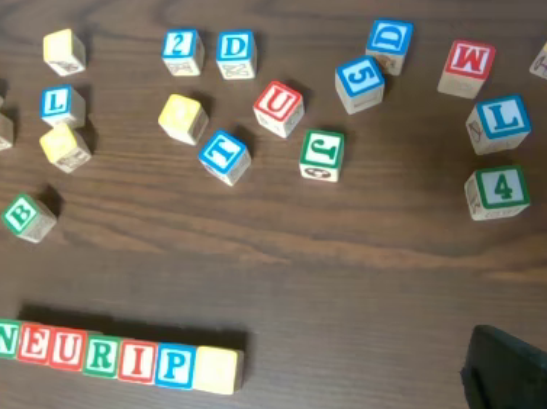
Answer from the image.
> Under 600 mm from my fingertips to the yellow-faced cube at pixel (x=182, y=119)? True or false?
true
